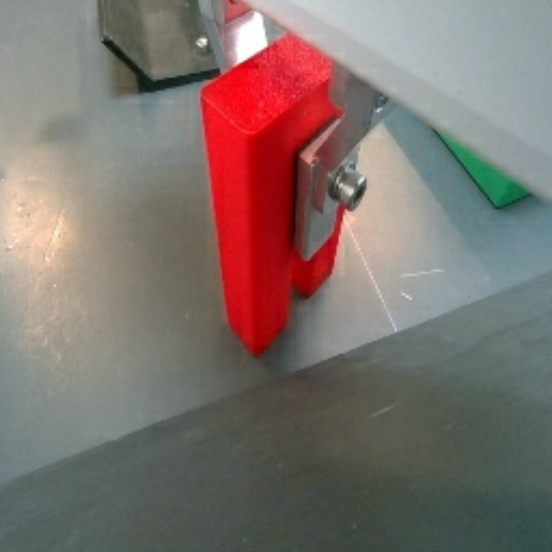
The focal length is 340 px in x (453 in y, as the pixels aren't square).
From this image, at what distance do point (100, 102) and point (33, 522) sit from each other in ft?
0.75

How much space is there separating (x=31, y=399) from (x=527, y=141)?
198 millimetres

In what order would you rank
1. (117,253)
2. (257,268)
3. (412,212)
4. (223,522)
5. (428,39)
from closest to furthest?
(428,39)
(223,522)
(257,268)
(117,253)
(412,212)

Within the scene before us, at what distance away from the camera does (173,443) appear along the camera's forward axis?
0.423ft

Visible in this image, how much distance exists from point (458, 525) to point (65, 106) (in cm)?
30.2

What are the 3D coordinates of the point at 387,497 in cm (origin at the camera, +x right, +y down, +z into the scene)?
(2.9, 4.1, 8.3)

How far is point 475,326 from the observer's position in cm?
15.6

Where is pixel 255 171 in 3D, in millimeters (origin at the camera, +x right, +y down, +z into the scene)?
(-5, -25, 109)

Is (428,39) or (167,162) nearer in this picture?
(428,39)

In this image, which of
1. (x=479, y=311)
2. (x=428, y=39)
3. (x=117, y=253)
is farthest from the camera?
(x=117, y=253)

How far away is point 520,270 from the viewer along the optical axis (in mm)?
203

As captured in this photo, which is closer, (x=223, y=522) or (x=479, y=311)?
(x=223, y=522)

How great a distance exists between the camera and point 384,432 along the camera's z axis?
0.10 metres

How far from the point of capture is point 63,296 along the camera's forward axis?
0.18 meters

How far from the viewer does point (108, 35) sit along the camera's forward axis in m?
0.23

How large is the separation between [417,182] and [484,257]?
5.7 cm

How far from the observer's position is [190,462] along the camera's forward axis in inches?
4.59

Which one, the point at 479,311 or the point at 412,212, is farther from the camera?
the point at 412,212

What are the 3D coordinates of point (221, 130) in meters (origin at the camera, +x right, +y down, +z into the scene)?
(-0.016, -0.035, 0.109)

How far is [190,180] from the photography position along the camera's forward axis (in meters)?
0.23

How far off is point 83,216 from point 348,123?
0.17 meters

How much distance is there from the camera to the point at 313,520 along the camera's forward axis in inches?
3.25

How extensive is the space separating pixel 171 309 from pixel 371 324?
10.9 centimetres
